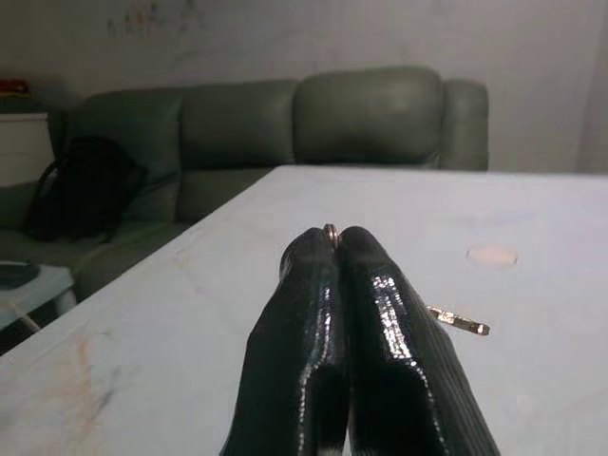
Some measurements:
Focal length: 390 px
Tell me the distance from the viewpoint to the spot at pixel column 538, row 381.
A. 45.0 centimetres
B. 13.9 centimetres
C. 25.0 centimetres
C
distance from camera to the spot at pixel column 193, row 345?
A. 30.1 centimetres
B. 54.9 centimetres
A
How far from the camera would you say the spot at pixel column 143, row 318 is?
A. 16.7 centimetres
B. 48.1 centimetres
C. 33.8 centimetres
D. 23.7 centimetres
C
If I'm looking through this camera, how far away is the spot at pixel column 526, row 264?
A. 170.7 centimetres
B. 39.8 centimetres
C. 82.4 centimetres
B
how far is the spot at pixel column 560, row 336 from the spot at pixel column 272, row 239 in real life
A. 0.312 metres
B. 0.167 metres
A
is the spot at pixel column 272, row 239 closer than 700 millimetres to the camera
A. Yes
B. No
A
